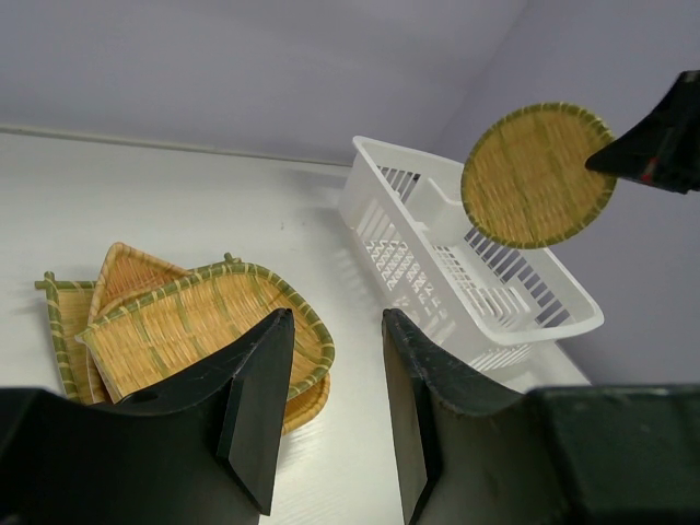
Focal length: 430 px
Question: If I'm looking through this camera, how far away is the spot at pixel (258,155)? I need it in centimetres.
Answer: 82.7 centimetres

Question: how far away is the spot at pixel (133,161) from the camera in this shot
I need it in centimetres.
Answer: 64.9 centimetres

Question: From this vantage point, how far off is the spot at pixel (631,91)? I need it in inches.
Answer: 29.2 inches

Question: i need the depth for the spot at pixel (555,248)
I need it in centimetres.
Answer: 87.2 centimetres

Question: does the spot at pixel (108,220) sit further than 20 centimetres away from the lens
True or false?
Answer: True

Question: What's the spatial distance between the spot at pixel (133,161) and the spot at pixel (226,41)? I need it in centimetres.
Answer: 23.5 centimetres

